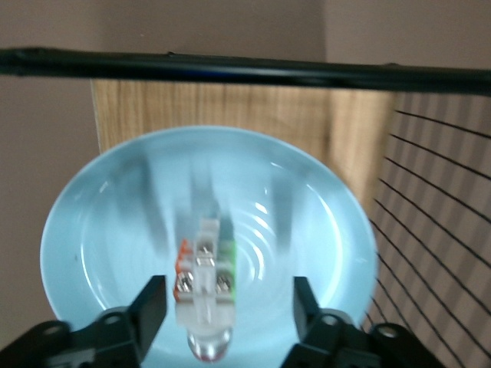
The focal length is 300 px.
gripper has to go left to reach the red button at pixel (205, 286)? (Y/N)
Y

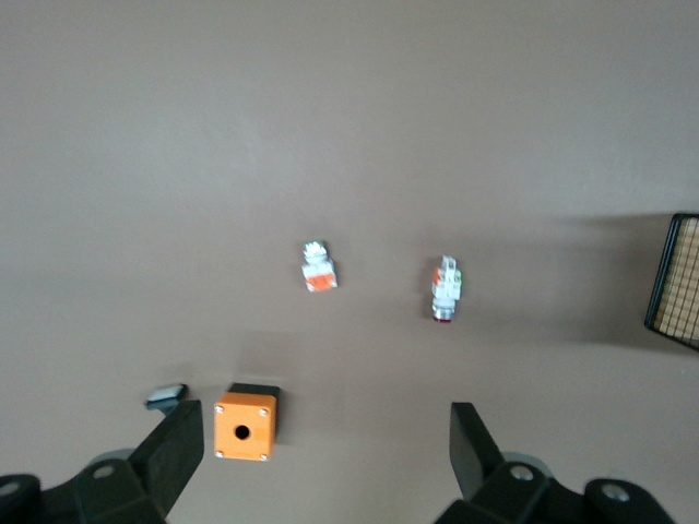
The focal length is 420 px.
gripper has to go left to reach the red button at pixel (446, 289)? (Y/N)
N

